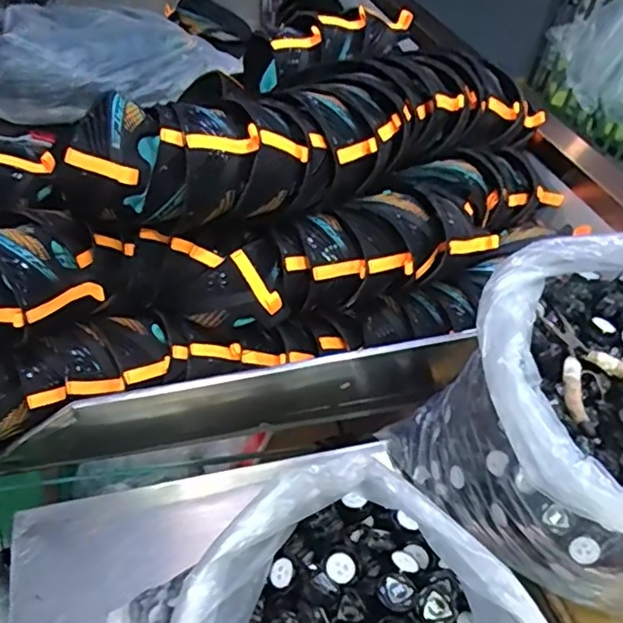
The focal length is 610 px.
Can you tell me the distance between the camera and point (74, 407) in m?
0.557

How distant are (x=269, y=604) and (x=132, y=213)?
37.4cm

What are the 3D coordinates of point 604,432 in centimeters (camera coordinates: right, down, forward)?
(24.3, 10.2, 52.9)

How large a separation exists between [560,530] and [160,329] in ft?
1.362

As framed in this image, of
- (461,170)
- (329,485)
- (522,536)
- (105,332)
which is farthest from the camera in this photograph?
(461,170)

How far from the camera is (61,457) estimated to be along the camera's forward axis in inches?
24.53

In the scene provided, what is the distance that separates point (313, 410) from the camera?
0.701 meters

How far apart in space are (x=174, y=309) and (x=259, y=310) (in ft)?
0.368

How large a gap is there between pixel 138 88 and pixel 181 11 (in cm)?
47.6

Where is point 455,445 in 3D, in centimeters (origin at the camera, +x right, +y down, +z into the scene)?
(12.6, 12.0, 54.9)

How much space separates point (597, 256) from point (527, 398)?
0.573ft

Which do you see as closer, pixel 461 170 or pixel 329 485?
pixel 329 485

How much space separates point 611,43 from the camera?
233.0cm

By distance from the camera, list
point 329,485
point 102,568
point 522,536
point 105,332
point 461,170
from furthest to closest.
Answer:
1. point 461,170
2. point 105,332
3. point 102,568
4. point 522,536
5. point 329,485

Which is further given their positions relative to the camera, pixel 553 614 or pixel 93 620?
pixel 553 614

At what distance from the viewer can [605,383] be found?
540mm

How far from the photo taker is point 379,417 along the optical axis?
2.475 ft

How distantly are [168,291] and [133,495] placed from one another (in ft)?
0.710

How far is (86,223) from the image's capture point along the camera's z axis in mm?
597

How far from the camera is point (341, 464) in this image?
442 mm

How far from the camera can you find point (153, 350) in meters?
0.608

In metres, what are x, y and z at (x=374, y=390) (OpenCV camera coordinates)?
(0.072, 0.093, 0.719)

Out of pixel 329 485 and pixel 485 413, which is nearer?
pixel 329 485
